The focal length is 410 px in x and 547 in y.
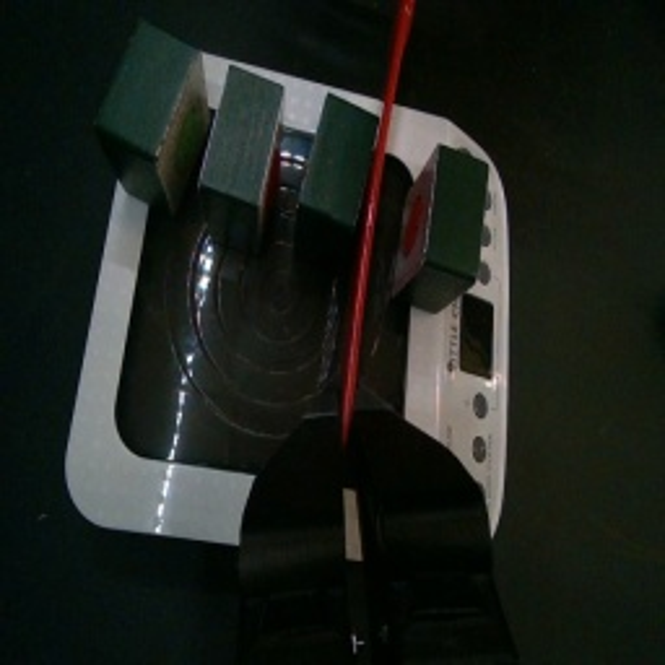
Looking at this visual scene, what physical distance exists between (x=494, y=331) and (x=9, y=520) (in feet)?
0.72

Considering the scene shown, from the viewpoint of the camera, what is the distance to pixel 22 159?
184 millimetres

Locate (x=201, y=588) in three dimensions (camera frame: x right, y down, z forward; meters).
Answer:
(-0.056, 0.081, 0.172)

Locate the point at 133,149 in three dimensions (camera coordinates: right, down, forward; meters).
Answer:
(-0.070, -0.049, 0.142)

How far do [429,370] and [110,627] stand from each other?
15.5 centimetres

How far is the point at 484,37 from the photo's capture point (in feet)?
0.79

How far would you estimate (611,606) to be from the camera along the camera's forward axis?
20.3cm

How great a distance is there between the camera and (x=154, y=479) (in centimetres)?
15.4

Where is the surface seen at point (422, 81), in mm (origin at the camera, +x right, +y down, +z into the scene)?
(50, -107, 228)

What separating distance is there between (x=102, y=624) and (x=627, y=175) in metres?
0.33

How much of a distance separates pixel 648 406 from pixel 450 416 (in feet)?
0.43

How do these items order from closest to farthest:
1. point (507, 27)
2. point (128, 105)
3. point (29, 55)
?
point (128, 105), point (29, 55), point (507, 27)

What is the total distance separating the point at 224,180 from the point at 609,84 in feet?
0.82

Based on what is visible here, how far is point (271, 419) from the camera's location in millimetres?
172

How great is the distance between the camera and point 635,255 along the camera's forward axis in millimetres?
238

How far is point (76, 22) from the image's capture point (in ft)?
0.65

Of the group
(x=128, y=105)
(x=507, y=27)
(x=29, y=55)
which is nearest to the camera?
(x=128, y=105)

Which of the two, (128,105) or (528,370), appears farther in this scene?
(528,370)

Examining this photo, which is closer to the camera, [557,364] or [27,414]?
[27,414]

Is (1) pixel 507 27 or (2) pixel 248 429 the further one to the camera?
(1) pixel 507 27

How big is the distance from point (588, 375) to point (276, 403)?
17.0cm

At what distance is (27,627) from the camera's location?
0.16 meters

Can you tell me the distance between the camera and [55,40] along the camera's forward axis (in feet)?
0.64
